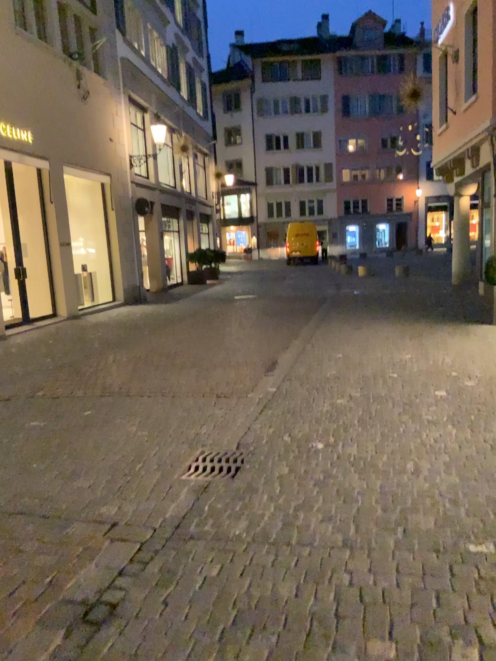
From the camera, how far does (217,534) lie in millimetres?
2668

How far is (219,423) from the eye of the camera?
4422 mm

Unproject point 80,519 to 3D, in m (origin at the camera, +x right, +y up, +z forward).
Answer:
(-0.89, -1.04, 2.91)

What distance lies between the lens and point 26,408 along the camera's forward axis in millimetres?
4996

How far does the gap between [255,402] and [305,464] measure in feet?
4.92

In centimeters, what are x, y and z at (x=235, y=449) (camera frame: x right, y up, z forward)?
(-8, -88, 382)

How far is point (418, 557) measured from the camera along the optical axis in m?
2.33

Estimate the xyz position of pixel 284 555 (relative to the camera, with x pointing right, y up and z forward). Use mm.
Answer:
(166, -1034, 2438)

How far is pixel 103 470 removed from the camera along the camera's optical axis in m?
3.55

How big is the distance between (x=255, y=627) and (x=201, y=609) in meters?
0.24

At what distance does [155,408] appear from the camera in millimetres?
4883

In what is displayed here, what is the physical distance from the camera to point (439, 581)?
217 cm

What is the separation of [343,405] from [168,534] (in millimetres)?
2295

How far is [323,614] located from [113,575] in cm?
93

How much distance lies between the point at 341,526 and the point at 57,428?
2.65 metres

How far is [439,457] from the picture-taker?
3.39 metres

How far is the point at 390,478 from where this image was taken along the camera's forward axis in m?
3.15
